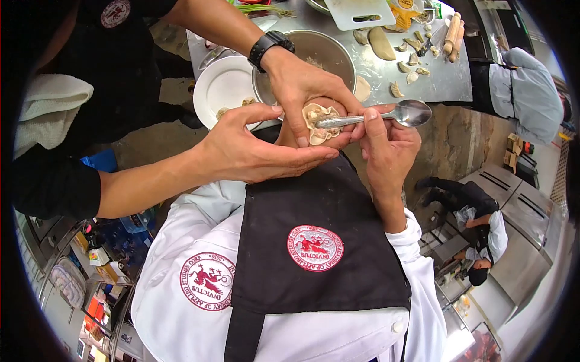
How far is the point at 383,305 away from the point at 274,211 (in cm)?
15.7

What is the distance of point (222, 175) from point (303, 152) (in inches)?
4.31

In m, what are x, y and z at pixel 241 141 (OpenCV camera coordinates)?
(-0.061, -0.043, 0.191)

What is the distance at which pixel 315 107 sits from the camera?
219 millimetres

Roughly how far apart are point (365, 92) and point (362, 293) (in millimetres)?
601

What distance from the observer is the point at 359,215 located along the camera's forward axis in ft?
0.89

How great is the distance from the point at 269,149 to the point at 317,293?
15.1 centimetres

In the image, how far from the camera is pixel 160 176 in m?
0.22

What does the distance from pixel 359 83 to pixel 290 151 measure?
0.49 meters

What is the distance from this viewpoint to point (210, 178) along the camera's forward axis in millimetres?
234

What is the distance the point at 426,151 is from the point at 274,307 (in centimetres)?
223.8

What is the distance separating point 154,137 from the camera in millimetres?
1100

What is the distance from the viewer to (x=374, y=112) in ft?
0.62

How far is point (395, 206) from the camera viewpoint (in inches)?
9.10

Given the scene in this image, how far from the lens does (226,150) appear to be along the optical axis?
7.84 inches

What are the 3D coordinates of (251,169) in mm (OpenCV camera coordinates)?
(-53, -14, 204)

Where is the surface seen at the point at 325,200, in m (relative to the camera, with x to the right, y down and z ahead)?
(0.039, 0.027, 0.262)

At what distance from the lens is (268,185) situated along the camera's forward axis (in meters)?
0.25
